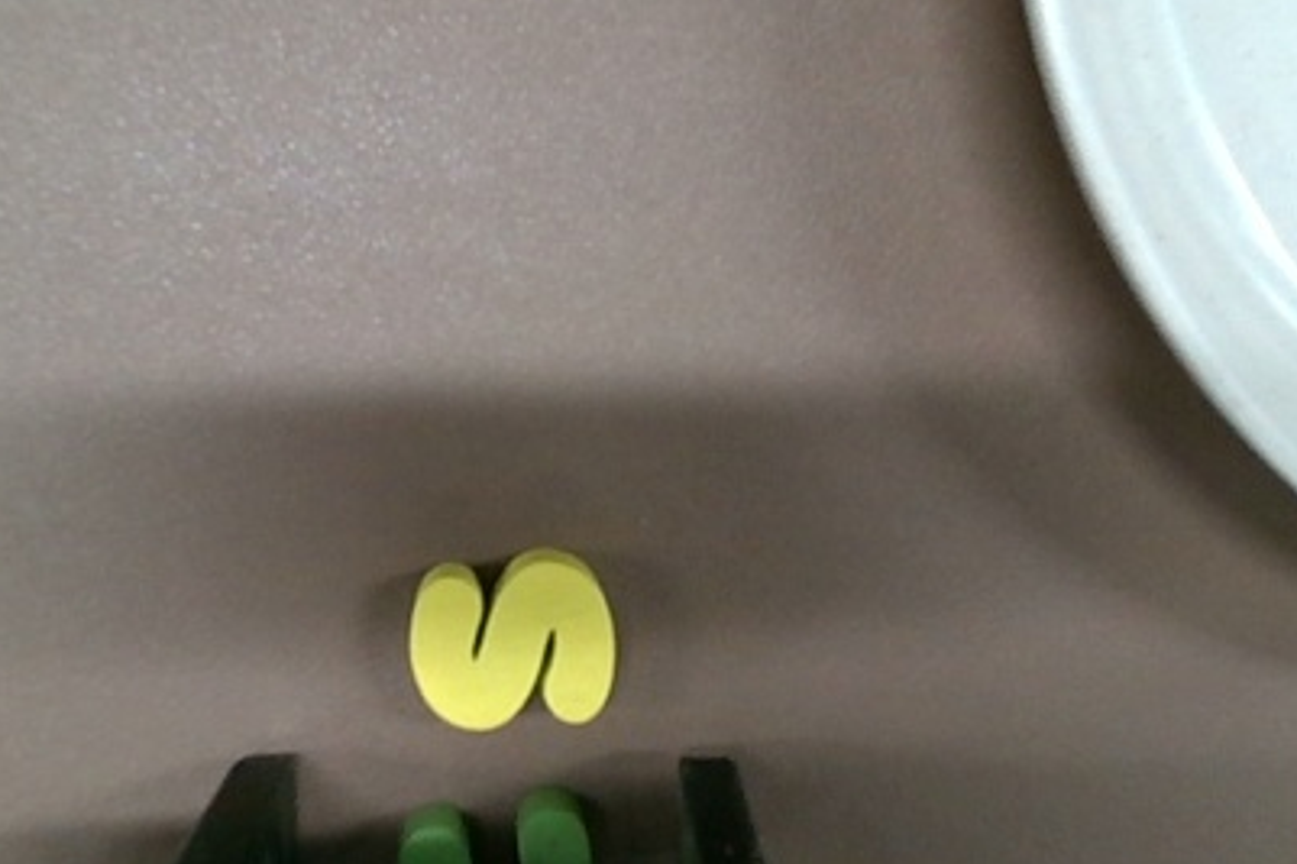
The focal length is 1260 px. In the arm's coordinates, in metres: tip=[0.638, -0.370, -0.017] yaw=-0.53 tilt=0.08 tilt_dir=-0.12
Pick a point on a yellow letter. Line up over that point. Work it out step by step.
Yellow letter: at (477, 671)
Where the gripper would land: (484, 821)
Offset right in the picture ≈ -0.001 m
Offset up in the picture ≈ 0.025 m
Picture right, in the arm's axes = (cos(yaw), sin(yaw)) = (cos(-0.53), sin(-0.53)) = (0.863, -0.506)
Picture up, in the arm's axes = (-sin(yaw), cos(yaw)) = (0.506, 0.863)
Move = offset right × picture right + offset up × picture up = -0.001 × (0.863, -0.506) + 0.025 × (0.506, 0.863) = (0.012, 0.022) m
New position = tip + move = (0.638, -0.370) + (0.012, 0.022) = (0.650, -0.348) m
Distance to move = √(0.012² + 0.022²) = 0.025 m
Lined up already (within 0.02 m)? 0.025 ≥ 0.02, so no
